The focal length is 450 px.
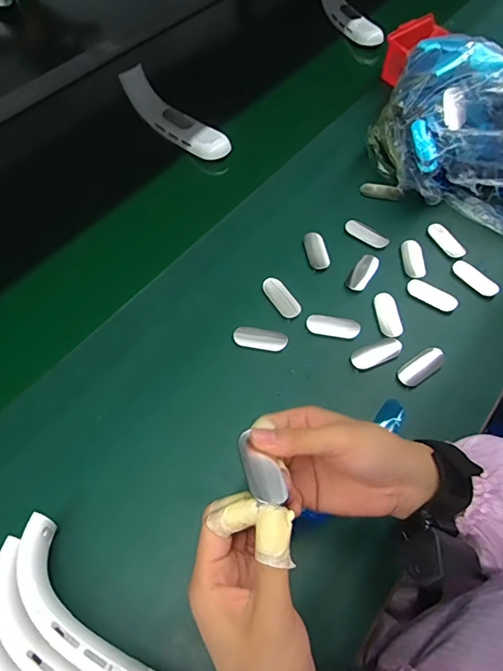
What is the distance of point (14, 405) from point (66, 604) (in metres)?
0.20

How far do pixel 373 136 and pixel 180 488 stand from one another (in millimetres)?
501

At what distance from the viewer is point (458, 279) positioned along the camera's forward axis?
0.54m

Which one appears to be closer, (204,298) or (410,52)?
(204,298)

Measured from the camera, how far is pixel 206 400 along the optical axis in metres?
0.47

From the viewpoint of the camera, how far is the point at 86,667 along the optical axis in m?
0.32

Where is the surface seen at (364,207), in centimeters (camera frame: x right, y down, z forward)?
(15.0, -17.0, 60.2)

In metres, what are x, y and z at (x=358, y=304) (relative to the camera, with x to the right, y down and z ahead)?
(0.123, -0.035, 0.520)

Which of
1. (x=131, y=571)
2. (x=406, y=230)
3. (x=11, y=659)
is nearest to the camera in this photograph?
(x=11, y=659)

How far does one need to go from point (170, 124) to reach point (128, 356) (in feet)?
1.27

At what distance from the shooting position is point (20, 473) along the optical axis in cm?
42.0

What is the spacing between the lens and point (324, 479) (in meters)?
0.33

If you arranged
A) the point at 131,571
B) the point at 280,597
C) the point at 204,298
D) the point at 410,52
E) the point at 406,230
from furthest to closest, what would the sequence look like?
the point at 410,52, the point at 406,230, the point at 204,298, the point at 131,571, the point at 280,597

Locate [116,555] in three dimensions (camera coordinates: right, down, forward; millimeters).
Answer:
(-118, 192, 398)

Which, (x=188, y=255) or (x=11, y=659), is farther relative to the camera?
(x=188, y=255)

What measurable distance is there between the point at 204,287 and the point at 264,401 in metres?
0.15

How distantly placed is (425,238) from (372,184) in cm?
11.2

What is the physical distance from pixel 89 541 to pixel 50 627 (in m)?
0.08

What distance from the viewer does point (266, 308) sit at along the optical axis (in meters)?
0.52

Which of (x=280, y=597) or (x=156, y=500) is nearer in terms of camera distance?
(x=280, y=597)

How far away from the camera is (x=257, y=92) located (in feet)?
5.09

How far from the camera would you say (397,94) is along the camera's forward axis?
60.0 cm

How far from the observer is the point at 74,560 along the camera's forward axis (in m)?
0.39
